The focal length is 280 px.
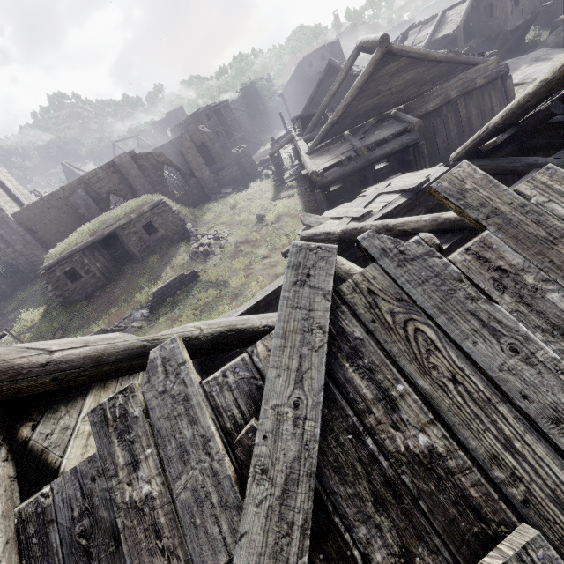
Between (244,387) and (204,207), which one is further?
(204,207)

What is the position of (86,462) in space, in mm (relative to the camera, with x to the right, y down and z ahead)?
(-1338, 1235, 1933)

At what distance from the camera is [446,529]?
1.47m

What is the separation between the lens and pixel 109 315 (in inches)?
630

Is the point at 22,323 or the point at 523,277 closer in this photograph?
the point at 523,277

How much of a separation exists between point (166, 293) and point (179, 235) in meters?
6.07

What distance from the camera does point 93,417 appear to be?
6.62 feet

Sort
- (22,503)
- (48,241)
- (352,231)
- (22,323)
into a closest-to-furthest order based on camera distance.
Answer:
(22,503), (352,231), (22,323), (48,241)

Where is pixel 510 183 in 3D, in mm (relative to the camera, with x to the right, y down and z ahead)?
(7330, -3150, 9039)

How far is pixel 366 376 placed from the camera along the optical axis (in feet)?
6.00

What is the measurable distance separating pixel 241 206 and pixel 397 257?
69.4ft

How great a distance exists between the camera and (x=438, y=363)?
1784 millimetres

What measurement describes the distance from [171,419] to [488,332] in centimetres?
215

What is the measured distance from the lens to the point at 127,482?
5.99ft

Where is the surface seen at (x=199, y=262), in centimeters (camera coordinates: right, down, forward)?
(-489, -118, 1675)

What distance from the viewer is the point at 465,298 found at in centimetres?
188

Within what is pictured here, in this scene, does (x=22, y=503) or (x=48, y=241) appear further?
(x=48, y=241)

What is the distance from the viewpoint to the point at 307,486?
1538 mm

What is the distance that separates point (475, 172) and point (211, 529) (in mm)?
3103

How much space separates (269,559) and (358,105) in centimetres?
1529

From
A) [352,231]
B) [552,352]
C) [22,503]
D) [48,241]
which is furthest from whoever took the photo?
[48,241]

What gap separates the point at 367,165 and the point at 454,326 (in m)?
11.8

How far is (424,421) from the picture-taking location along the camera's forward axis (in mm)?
1674
